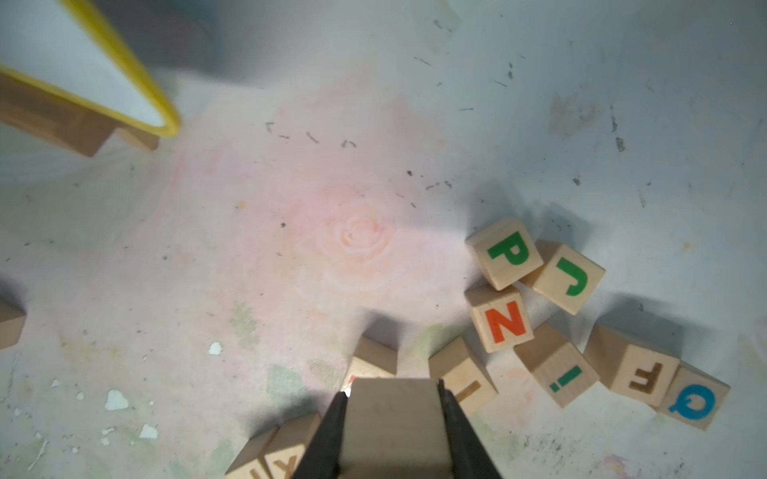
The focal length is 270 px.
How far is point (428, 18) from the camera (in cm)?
17.1
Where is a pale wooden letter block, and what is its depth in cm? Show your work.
Location: (552, 358)
Edge pixels: (536, 380), (575, 347)
Span in pixels = sqrt((575 - 536)**2 + (380 - 347)**2) = 51 px
Actual span ~ 2.9 cm
Distance = focal length * actual span / span in pixels = 270 * 2.9 / 51 = 15.4 cm
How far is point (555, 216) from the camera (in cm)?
17.8
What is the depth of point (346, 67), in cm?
17.7
